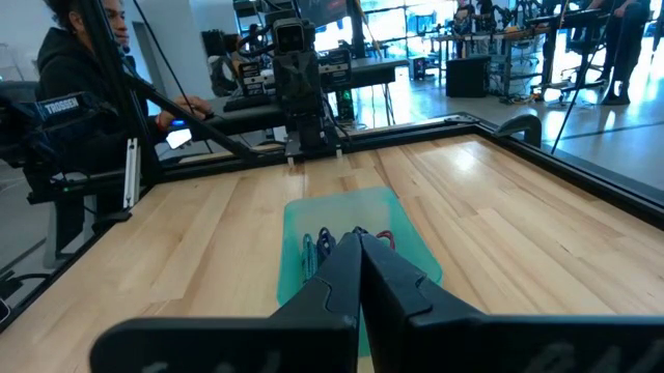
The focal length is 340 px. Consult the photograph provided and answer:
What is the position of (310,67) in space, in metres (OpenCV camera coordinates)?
(-0.030, -0.191, 0.530)

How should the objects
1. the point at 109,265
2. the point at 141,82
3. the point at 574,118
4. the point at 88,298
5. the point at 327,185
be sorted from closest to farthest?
the point at 88,298 < the point at 109,265 < the point at 327,185 < the point at 141,82 < the point at 574,118

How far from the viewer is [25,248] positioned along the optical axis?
82.35 inches

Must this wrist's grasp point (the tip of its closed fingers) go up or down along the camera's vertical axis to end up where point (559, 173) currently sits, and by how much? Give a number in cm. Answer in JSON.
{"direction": "up", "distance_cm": 4.2}

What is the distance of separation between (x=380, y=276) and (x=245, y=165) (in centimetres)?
70.2

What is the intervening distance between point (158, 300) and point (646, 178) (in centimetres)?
281.0

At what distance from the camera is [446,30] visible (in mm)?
4737

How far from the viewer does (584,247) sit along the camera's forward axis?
1.146 ft

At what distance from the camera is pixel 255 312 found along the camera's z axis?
0.332 metres

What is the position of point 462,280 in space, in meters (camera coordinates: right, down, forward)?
(0.131, 0.090, 0.332)

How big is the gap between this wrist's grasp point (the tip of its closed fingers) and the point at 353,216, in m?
0.300

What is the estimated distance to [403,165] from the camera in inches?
25.00

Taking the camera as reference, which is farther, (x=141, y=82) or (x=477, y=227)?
(x=141, y=82)

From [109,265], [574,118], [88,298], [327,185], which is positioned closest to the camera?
[88,298]

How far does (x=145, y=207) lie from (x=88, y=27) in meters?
0.352

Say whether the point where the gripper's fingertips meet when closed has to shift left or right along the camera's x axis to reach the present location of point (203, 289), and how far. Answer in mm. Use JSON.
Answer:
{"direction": "left", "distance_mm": 152}

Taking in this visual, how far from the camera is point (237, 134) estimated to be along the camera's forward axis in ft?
3.460

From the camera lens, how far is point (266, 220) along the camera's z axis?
0.514 meters

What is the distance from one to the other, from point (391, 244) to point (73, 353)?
13.06 inches

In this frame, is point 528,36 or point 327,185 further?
point 528,36

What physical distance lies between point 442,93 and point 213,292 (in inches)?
213.24

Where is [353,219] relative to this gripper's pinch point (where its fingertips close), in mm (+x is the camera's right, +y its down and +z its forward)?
(18, 18, 300)

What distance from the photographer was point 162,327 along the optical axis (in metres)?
0.034

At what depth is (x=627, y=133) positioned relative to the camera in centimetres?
286.1

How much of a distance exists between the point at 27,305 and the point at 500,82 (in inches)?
208.69

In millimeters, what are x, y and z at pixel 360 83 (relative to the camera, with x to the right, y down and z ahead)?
(104, -357, 1137)

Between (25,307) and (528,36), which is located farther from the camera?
(528,36)
